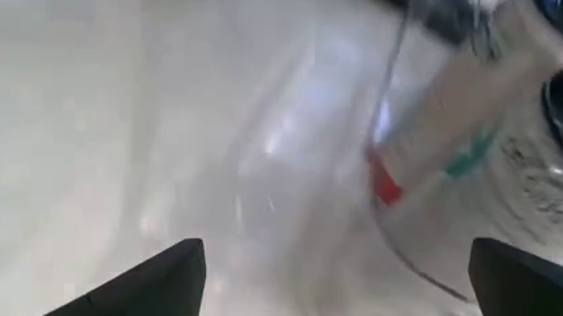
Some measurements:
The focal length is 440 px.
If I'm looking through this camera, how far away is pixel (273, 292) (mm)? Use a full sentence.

In camera coordinates, pixel (273, 292) has a depth of 235 mm.

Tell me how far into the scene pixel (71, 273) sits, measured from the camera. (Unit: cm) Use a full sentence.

Relative to the camera, pixel (71, 273) sits at a depth of 20.8 cm.

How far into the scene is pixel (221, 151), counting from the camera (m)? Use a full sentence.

Seen from the camera, pixel (221, 151) lies at a depth of 0.275 m.

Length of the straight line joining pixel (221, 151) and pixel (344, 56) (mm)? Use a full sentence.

The distance separating pixel (221, 151) and pixel (344, 56) is roughly 152 mm.

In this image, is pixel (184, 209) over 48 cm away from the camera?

No.

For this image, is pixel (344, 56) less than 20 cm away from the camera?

No.

